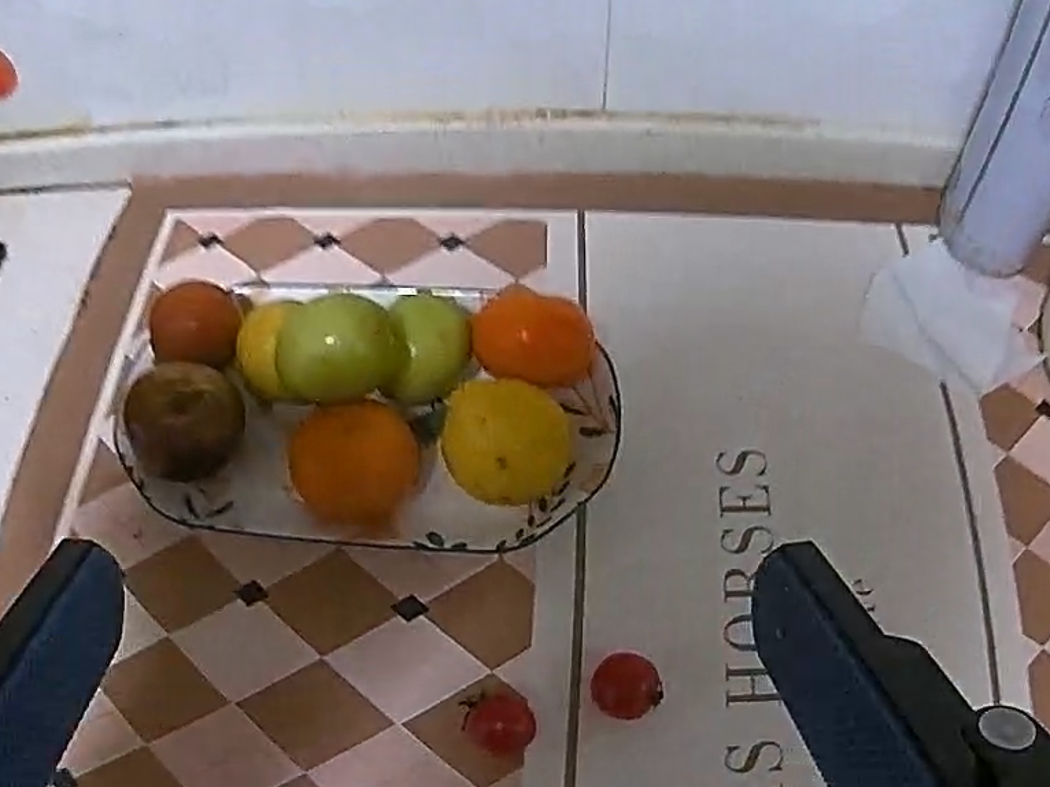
Query: Looking at the picture, would you say the brown fruit located at (177, 414) is left or right of the green apple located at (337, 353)?
Result: left
Query: If the fingers spread to 0.04 metres, is the green apple narrow enough for them? True or false?
Result: False
Query: On screen, must the patterned plate located at (246, 501) move down or up to reach the green apple?
Result: up
Query: Assuming the camera doesn't move, which way should the patterned plate located at (246, 501) be pushed sideways so it sits in the horizontal centre of the image?
Result: right
